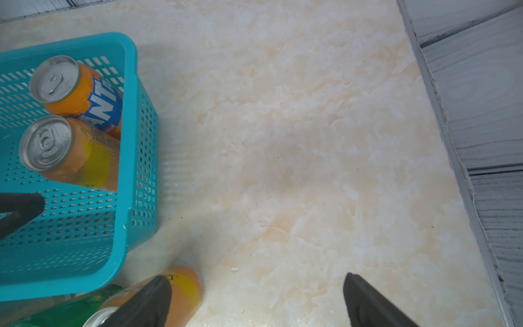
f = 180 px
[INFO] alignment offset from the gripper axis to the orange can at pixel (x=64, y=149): 18.8 centimeters to the left and 2.9 centimeters up
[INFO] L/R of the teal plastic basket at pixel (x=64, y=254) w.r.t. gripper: Left
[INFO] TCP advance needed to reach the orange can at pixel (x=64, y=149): 10.3 centimeters
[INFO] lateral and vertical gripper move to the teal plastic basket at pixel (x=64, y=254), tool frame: 25.2 centimeters to the left and 10.5 centimeters down
